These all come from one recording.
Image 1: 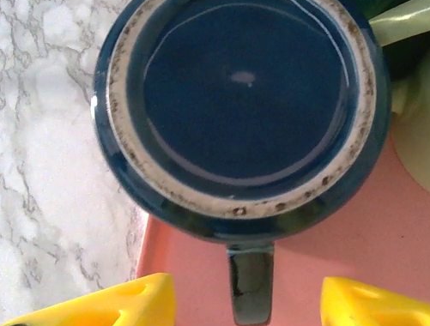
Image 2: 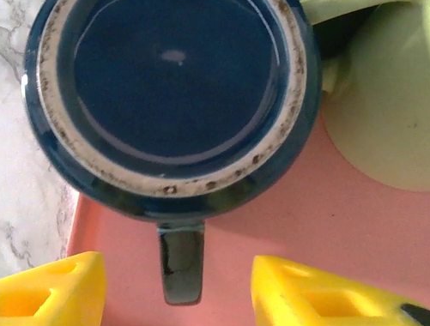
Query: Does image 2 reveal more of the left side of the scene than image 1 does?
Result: no
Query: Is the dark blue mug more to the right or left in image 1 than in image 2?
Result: right
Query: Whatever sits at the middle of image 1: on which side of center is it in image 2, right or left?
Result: left
